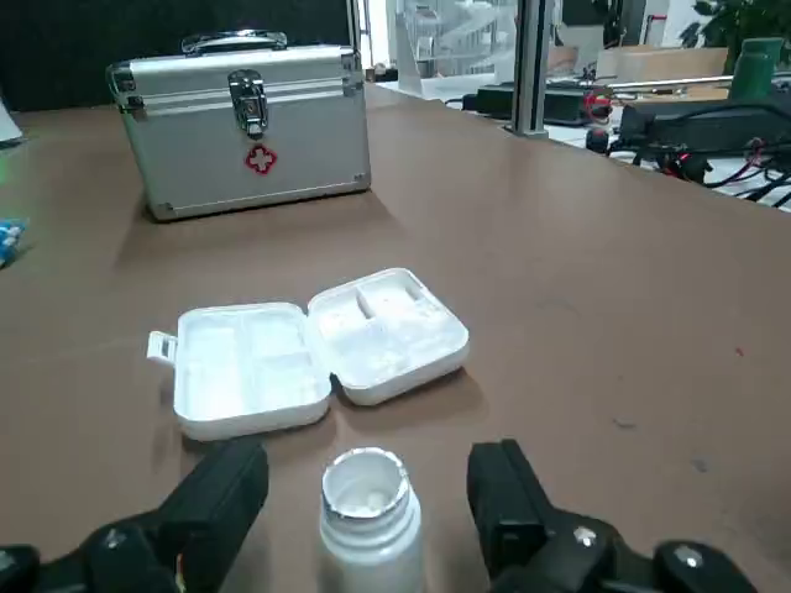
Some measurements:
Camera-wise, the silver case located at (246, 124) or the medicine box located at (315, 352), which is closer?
medicine box

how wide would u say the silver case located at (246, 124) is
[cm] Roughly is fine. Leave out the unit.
15

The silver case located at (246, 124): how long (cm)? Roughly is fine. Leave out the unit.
24

